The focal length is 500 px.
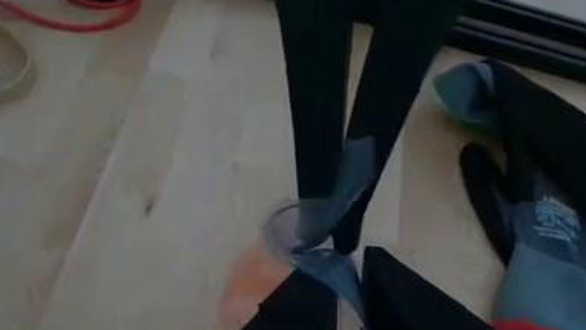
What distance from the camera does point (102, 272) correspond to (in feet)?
1.002

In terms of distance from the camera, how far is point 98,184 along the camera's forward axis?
33.8cm

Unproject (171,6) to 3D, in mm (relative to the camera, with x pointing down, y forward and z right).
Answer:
(-140, 448, -109)

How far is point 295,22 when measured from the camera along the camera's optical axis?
97 millimetres

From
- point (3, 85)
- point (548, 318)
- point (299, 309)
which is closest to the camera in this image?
point (299, 309)

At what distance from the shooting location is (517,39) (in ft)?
1.639

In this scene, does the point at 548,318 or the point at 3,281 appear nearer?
the point at 3,281

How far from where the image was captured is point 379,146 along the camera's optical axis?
10.0cm

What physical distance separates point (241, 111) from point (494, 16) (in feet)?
0.964

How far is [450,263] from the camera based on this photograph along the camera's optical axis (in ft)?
1.176

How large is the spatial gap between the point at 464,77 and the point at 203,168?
0.223 metres

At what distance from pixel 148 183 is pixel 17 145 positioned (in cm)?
9.3

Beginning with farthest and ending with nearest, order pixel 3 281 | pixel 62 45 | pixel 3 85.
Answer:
pixel 62 45, pixel 3 85, pixel 3 281

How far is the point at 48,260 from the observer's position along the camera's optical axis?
11.94 inches

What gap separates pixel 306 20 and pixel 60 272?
0.267m

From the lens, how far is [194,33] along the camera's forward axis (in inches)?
17.15

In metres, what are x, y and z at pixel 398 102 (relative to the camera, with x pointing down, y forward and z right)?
(-0.012, 0.098, 0.021)

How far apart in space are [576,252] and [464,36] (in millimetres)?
227

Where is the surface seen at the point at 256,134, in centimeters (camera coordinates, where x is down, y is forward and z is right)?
(-2.3, 38.9, -2.8)

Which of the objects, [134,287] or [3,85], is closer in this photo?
[134,287]

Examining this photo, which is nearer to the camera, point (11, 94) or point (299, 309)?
point (299, 309)

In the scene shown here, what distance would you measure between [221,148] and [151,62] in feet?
0.328

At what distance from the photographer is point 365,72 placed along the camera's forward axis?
9.8 centimetres
